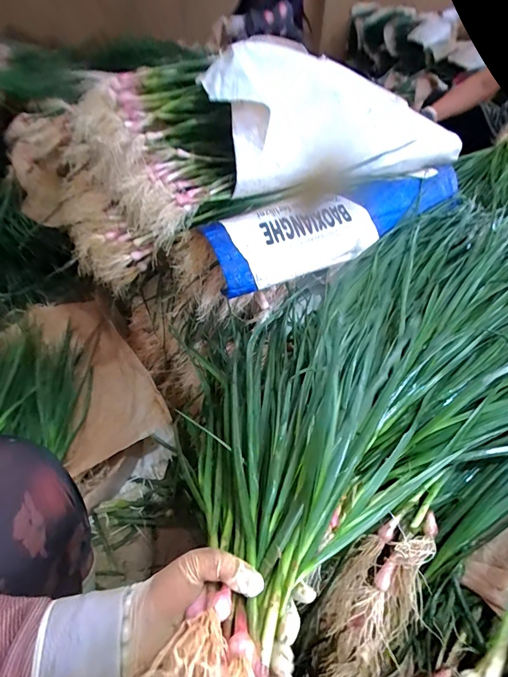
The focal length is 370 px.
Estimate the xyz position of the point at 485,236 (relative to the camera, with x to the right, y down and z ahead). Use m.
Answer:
(0.371, -0.164, 0.591)

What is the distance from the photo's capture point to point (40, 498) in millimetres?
337

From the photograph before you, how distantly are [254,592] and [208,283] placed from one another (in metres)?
0.429

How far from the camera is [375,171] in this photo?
0.657 m

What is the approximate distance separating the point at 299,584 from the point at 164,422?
44.4 cm

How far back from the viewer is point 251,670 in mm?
212

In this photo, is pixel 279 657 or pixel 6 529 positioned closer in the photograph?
pixel 279 657

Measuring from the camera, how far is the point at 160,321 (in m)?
0.843

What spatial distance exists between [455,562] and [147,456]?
22.01 inches

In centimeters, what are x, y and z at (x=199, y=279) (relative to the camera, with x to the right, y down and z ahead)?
(-8.7, -9.5, 59.3)

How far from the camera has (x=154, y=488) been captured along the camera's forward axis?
2.313 ft

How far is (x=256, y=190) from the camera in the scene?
581mm

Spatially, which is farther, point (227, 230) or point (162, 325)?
point (162, 325)

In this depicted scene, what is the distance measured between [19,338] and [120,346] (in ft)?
1.076

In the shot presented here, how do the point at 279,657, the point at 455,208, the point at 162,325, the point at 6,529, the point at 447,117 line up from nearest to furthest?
the point at 279,657 < the point at 6,529 < the point at 455,208 < the point at 162,325 < the point at 447,117

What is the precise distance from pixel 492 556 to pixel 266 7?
243.9 cm

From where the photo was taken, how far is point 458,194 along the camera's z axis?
0.721 meters

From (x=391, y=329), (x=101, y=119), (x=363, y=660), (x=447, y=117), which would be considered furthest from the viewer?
(x=447, y=117)

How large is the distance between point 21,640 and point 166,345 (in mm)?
604

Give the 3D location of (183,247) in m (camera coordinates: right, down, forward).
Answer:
(-0.115, -0.149, 0.602)

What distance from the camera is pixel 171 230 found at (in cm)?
56.4

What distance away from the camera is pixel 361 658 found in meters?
0.364
